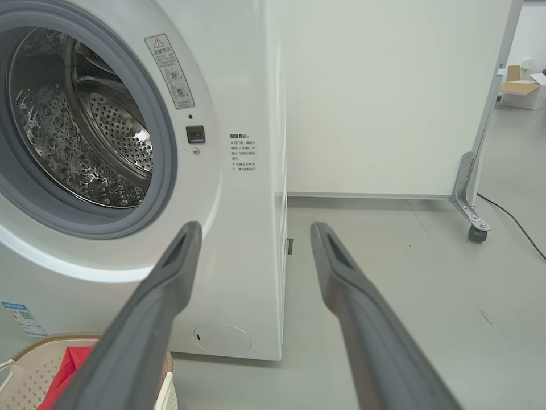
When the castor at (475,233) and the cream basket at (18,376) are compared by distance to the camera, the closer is the cream basket.
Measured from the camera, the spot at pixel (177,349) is 49.6 cm away.
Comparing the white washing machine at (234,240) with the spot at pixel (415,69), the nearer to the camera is the white washing machine at (234,240).
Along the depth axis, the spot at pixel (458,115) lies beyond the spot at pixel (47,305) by 34.2 cm.
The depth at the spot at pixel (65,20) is 25.1 cm.
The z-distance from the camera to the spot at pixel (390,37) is 71.3 cm.
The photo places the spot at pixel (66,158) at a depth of 51.6 cm.
